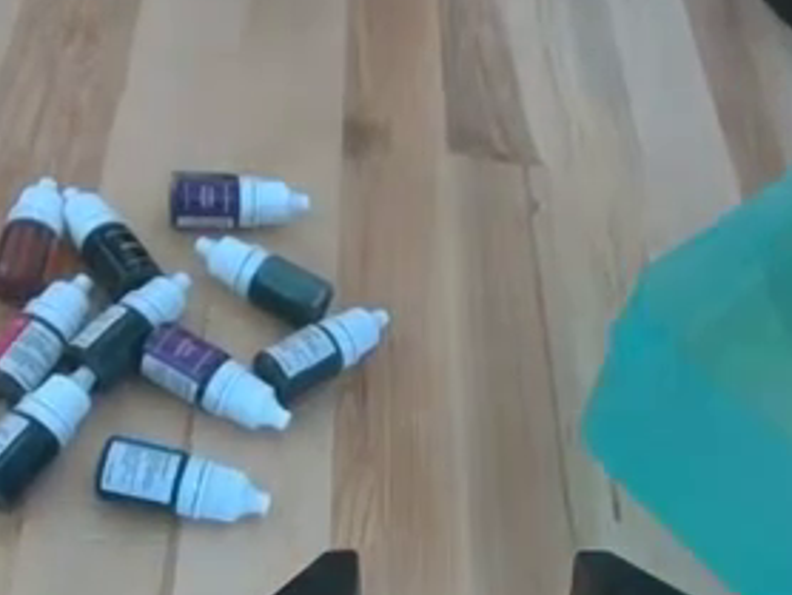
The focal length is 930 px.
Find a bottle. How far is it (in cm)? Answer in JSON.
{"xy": [257, 274], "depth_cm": 30.3}
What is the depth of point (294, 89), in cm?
38.1
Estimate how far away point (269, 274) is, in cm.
30.3
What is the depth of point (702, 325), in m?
0.351
